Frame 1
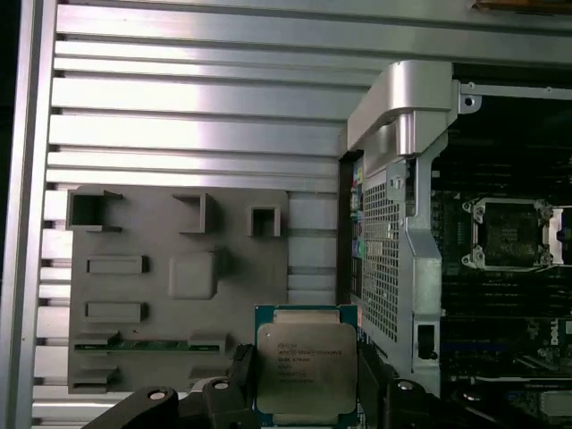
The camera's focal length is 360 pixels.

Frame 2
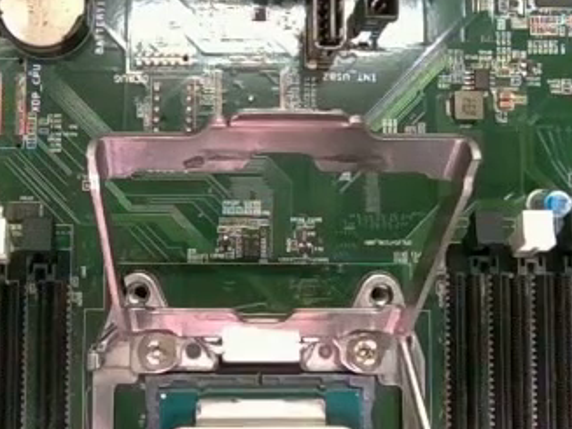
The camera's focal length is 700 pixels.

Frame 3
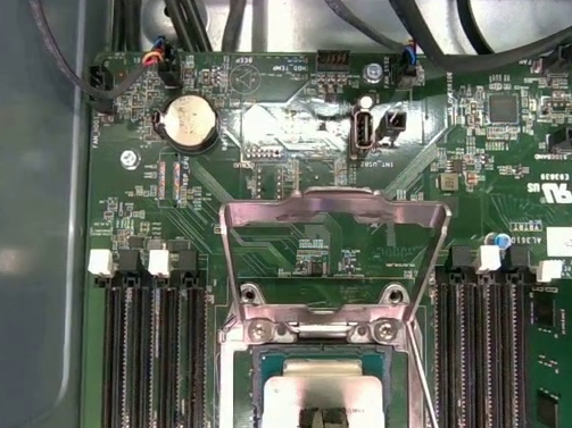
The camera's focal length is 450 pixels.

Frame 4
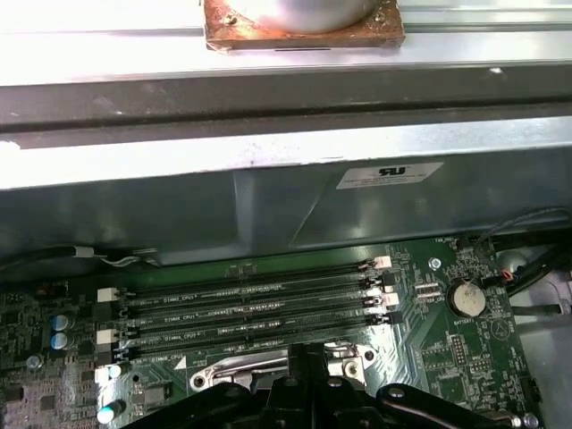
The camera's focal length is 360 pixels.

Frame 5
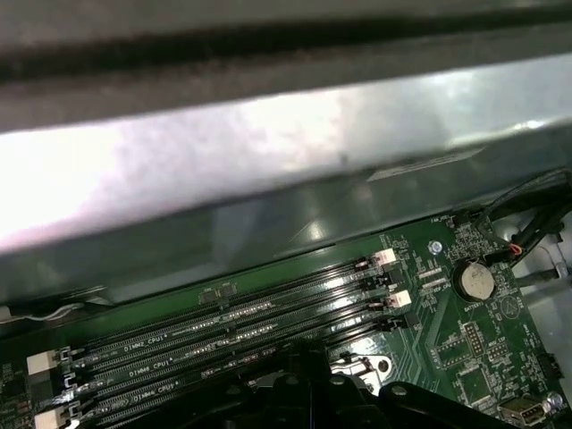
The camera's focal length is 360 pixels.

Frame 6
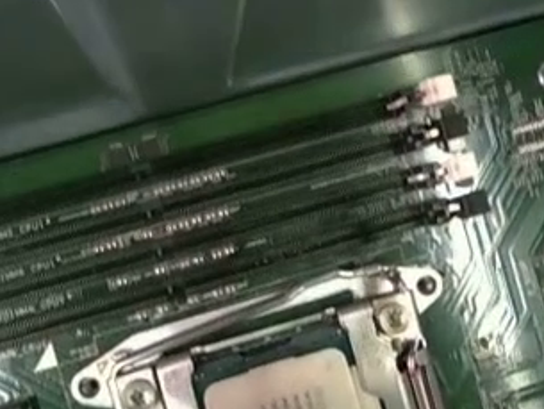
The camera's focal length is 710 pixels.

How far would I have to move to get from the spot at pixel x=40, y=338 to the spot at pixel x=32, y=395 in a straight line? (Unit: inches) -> Roughly 0.6 inches in a straight line.
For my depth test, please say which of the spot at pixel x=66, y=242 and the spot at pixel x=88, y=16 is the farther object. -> My answer is the spot at pixel x=66, y=242.
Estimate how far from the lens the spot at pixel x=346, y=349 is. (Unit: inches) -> 7.4 inches from the camera.
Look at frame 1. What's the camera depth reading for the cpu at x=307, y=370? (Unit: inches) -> Maybe 5.9 inches.
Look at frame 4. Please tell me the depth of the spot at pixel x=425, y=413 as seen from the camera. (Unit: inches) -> It's 3.8 inches away.
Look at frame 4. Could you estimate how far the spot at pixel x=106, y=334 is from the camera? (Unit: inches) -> Looks like 6.8 inches.
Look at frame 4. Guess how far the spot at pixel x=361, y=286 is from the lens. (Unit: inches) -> It's about 8.2 inches away.
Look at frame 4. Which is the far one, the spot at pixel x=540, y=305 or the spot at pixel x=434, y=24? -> Farther: the spot at pixel x=434, y=24
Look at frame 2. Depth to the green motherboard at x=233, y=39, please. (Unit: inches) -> Depth: 6.5 inches.
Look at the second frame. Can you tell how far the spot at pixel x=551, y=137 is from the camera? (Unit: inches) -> Depth: 6.8 inches.
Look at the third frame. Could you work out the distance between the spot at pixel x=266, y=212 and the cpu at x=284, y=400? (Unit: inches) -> approx 3.0 inches
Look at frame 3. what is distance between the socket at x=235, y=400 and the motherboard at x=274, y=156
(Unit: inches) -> About 3.7 inches apart.
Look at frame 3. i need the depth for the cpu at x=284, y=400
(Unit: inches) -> Maybe 6.2 inches.
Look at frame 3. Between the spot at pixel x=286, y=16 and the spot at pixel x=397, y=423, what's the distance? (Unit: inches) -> I'd say 6.9 inches.
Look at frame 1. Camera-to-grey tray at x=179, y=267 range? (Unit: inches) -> The grey tray at x=179, y=267 sits about 8.8 inches away.
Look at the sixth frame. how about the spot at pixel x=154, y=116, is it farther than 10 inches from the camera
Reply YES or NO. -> NO
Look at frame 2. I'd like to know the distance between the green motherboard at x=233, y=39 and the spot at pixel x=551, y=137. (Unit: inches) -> Around 3.1 inches.
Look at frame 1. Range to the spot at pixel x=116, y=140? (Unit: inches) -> The spot at pixel x=116, y=140 sits about 14.5 inches away.
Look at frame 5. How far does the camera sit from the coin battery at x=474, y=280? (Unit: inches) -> It's roughly 7.5 inches from the lens.
